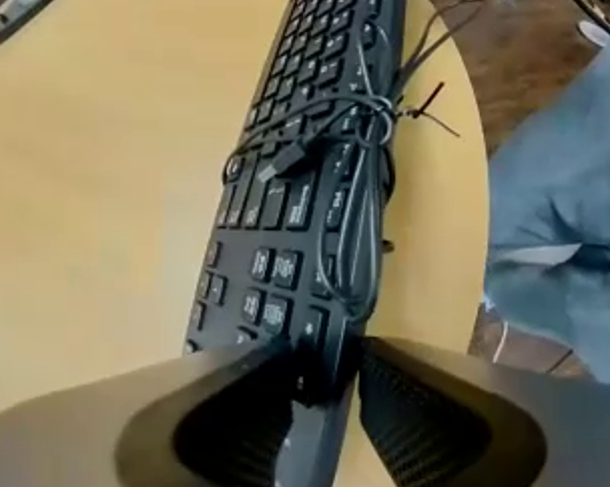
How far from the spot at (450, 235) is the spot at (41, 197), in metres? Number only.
0.364

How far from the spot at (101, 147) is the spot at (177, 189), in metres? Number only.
0.103

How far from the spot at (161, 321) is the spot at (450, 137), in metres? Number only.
0.252

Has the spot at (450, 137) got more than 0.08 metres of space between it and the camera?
yes

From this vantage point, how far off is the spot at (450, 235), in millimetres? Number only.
193

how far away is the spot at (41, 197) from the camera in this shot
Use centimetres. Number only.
24.6

